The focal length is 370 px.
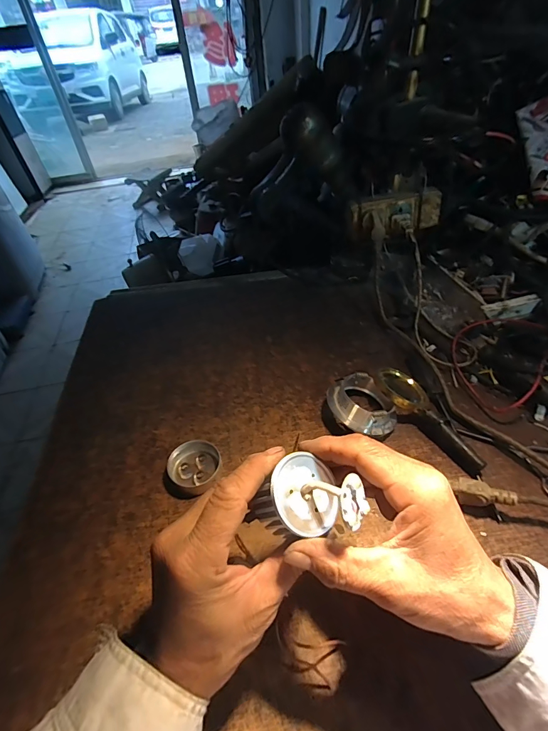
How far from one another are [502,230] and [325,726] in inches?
24.38

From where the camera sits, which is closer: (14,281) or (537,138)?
(537,138)

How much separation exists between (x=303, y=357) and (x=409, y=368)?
0.455 feet

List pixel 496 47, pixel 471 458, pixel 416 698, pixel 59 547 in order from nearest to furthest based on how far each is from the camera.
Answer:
1. pixel 416 698
2. pixel 59 547
3. pixel 471 458
4. pixel 496 47

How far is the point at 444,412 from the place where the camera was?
0.43 meters

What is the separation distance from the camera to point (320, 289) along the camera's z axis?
2.065 ft

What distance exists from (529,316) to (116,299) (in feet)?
2.11

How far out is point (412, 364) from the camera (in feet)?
1.58

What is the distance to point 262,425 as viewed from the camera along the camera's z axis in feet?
1.42

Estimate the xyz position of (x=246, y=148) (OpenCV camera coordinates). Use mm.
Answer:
(-124, -966, 1658)

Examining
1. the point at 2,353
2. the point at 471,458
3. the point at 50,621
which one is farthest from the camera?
the point at 2,353

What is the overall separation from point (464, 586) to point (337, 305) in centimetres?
44.7

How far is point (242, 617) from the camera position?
214 millimetres

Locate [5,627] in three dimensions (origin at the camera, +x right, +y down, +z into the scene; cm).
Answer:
(-21.6, 21.2, 30.0)

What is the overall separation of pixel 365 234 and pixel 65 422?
1.563 ft

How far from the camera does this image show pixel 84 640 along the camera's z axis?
29.0 centimetres

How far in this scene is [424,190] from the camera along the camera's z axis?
1.747 ft

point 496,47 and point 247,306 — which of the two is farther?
point 496,47

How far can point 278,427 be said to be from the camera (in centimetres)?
42.9

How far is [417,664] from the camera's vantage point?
0.27m

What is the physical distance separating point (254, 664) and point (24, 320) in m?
2.09

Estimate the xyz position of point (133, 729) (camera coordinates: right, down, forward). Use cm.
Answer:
(-7.3, 19.0, 19.4)
